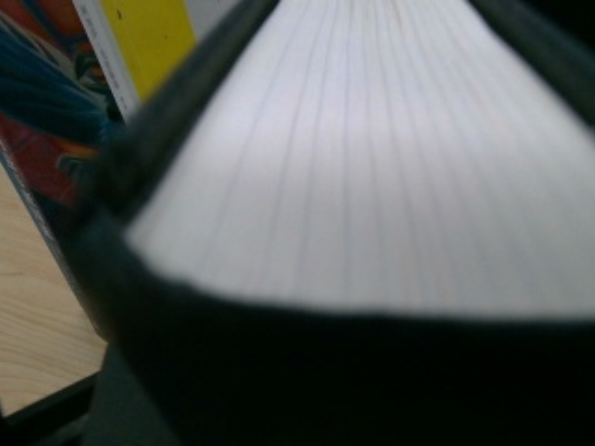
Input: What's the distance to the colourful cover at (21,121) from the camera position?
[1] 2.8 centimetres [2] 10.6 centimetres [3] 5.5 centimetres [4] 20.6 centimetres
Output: [4] 20.6 centimetres
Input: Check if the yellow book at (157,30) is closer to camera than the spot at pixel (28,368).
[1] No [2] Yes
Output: [2] Yes
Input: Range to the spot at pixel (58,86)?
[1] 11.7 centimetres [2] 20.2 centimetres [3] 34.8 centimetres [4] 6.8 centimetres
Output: [2] 20.2 centimetres
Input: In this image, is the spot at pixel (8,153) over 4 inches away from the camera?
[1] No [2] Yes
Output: [2] Yes
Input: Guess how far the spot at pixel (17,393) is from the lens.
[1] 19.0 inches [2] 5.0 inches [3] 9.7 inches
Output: [3] 9.7 inches
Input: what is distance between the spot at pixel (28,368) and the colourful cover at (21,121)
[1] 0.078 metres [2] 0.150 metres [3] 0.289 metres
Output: [2] 0.150 metres
